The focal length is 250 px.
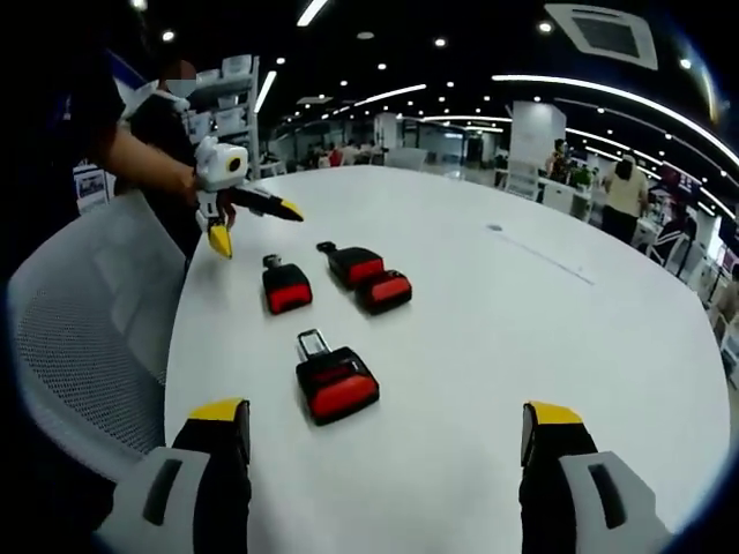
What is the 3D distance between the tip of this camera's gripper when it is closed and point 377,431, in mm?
48

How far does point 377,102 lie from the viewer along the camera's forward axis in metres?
5.445

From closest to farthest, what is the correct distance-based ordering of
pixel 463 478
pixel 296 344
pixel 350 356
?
pixel 463 478
pixel 350 356
pixel 296 344

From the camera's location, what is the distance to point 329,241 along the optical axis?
415mm

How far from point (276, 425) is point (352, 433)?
0.058 m

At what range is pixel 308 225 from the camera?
512 millimetres

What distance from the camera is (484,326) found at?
0.242m

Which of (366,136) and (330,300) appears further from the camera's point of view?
(366,136)

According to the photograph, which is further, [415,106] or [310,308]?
[415,106]

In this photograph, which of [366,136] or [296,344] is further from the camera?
[366,136]

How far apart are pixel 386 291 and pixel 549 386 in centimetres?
19.0

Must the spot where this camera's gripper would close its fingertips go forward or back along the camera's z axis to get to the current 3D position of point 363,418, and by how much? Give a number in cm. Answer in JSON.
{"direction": "forward", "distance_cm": 3.5}

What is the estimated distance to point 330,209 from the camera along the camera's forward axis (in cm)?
61.9

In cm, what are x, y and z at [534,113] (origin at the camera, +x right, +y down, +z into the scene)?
(322.6, -358.5, 332.5)

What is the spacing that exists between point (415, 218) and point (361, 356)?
16.20 inches

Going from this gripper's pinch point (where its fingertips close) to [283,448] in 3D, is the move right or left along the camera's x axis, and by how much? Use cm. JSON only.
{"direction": "left", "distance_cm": 7.0}

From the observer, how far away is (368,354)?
0.700 feet

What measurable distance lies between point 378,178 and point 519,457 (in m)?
1.184

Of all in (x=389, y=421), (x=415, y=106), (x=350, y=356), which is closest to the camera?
(x=389, y=421)

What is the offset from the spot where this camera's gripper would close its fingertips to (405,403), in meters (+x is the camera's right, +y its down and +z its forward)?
(0.017, 0.027, 0.046)

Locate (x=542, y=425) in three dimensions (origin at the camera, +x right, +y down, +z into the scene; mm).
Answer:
(66, 56, 71)

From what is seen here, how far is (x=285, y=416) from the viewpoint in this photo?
158 mm

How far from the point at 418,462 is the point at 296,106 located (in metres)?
7.405

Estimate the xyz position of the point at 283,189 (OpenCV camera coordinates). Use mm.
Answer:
(-412, -425, 956)

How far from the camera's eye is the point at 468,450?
13.4 centimetres

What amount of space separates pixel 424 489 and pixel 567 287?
0.353 m

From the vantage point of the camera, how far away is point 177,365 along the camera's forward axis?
183mm
